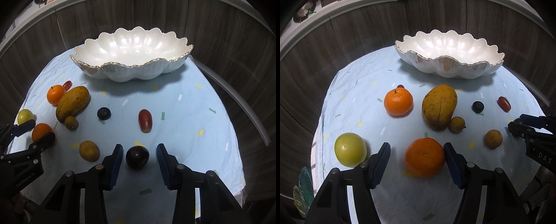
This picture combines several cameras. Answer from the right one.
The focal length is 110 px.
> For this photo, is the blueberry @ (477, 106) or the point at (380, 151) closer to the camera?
The closer one is the point at (380, 151).
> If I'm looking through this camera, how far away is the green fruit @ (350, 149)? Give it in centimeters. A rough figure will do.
Maybe 10 cm.
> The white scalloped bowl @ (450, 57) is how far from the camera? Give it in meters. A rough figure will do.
Depth: 0.13 m.
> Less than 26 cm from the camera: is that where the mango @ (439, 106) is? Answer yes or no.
yes
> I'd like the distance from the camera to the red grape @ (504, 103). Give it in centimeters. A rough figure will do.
Looks like 15 cm.
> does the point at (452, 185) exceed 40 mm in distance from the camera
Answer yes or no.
yes
